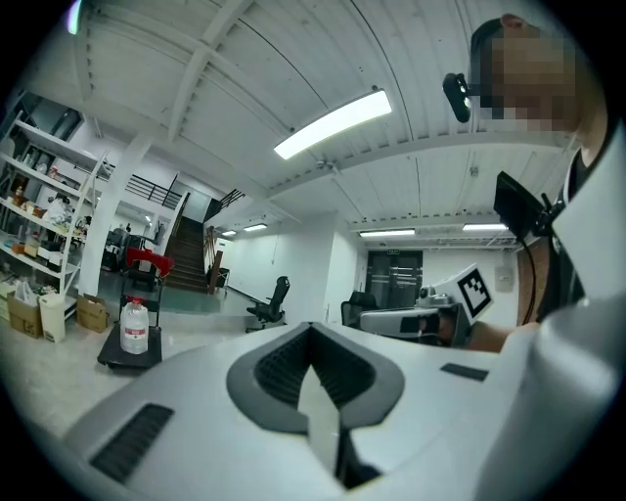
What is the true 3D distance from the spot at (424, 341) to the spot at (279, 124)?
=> 2.13 meters
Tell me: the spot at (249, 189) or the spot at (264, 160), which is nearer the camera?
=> the spot at (264, 160)
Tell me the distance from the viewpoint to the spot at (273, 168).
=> 2.25 meters
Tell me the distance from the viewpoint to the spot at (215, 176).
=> 2.20 meters
